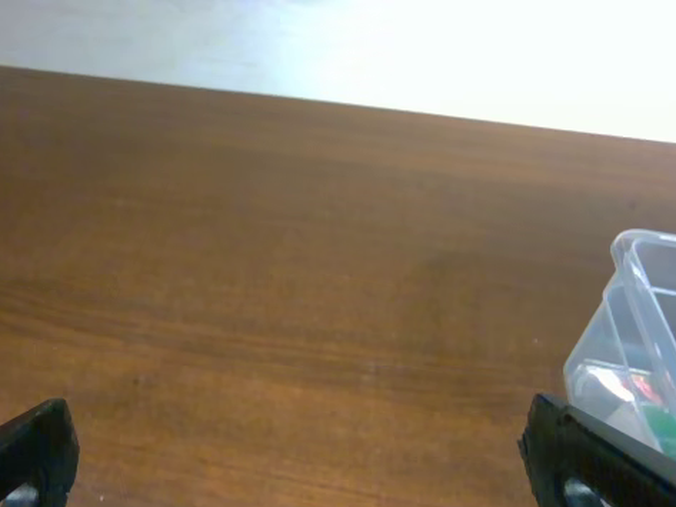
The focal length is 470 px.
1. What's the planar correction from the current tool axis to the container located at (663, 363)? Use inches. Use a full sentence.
Aligning the claw with the container located at (663, 363) in the gripper frame takes 5.6 inches right and 1.8 inches down.
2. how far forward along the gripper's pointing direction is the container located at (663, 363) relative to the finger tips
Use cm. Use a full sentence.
The container located at (663, 363) lies ahead of the gripper tips, along the gripper axis, by 7.5 centimeters.
